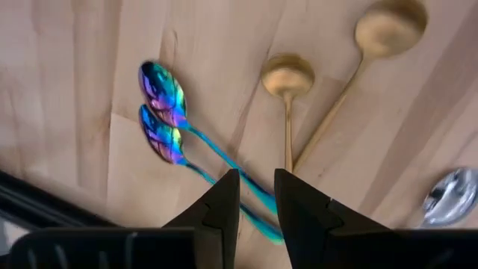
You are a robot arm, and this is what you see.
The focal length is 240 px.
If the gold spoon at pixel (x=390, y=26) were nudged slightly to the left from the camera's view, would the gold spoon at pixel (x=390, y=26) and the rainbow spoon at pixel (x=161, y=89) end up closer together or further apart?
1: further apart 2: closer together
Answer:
2
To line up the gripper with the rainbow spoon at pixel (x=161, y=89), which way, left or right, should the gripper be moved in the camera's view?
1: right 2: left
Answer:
2
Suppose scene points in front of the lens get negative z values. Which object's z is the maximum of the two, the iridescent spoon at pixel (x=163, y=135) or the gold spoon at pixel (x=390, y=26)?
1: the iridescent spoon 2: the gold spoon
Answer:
2
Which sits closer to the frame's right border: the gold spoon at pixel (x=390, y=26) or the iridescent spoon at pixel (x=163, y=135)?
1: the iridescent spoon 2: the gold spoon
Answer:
2
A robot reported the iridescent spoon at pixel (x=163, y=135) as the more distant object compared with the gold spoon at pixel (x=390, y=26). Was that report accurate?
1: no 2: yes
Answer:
2
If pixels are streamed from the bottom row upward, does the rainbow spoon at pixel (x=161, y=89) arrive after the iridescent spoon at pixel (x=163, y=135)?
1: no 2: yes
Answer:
2
